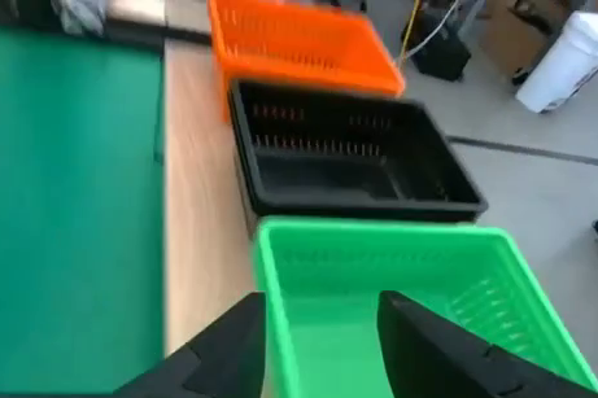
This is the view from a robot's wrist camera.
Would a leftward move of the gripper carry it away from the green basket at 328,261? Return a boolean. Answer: True
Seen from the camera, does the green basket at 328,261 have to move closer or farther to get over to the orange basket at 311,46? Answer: farther
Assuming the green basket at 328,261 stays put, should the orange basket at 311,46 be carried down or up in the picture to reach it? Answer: down
